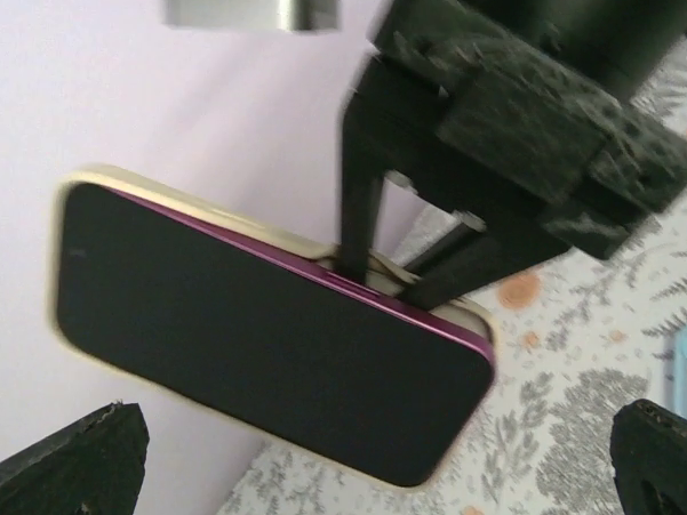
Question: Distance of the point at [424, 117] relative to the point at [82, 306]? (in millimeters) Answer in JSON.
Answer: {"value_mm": 134}

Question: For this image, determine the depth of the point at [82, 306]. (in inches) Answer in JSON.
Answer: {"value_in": 6.8}

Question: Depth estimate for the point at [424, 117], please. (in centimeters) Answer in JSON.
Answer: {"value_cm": 10.9}

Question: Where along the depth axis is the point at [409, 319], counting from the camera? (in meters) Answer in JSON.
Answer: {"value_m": 0.145}

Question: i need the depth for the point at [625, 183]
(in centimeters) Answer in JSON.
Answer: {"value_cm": 8.6}

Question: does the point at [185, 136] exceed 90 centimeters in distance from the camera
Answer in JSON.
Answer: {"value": false}

